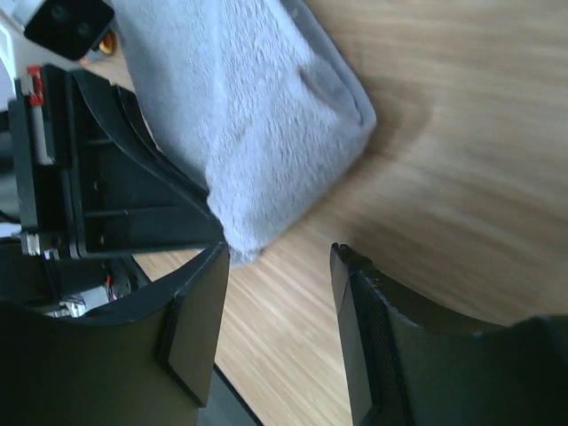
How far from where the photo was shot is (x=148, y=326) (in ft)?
0.222

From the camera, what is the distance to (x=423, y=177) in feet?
0.383

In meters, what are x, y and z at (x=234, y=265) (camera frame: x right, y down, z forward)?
(-0.031, 0.033, 0.216)

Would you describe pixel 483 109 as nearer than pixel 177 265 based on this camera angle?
Yes

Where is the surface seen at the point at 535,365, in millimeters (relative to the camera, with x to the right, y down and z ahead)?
(25, 15, 35)

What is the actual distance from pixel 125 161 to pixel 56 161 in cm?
3.2

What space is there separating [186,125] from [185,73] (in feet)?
0.090

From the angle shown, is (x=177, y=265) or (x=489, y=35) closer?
(x=489, y=35)

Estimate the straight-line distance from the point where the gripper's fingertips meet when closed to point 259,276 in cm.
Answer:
6.1

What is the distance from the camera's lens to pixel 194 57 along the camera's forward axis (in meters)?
0.172

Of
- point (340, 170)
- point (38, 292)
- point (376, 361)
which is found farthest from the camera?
point (38, 292)

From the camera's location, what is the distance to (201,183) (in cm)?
19.9

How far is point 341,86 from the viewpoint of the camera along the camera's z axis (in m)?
0.124

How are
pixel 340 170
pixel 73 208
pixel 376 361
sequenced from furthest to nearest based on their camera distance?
1. pixel 73 208
2. pixel 340 170
3. pixel 376 361

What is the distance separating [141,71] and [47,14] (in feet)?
0.168

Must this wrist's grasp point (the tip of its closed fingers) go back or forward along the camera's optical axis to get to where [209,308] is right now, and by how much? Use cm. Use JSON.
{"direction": "back", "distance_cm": 3.9}

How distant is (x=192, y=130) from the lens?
0.625 feet

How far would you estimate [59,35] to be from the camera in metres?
0.191

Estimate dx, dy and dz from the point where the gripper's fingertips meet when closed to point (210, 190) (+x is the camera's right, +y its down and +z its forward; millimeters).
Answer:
(-37, -30, 37)

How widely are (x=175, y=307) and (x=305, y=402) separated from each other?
14.9 centimetres

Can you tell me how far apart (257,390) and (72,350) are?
0.219m

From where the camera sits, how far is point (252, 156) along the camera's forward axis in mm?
147

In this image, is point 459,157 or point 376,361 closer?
point 376,361

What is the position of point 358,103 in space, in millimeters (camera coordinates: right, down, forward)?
(26, -39, 124)

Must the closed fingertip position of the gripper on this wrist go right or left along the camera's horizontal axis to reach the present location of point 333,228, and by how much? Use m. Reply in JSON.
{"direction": "right", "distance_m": 0.024}

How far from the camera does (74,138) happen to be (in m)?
0.179

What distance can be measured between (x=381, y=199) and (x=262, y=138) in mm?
53
